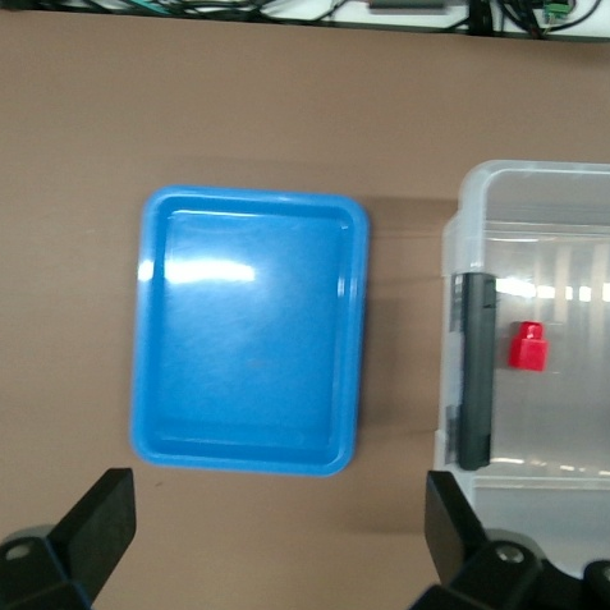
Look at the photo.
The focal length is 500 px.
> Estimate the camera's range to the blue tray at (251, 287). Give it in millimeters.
Looks like 608 millimeters.
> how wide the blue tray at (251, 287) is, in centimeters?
Close to 26.5 centimeters.
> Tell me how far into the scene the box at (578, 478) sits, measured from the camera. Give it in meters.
The camera is 0.614 meters from the box at (578, 478).
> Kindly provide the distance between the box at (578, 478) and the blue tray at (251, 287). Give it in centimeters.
About 47.2 centimeters apart.
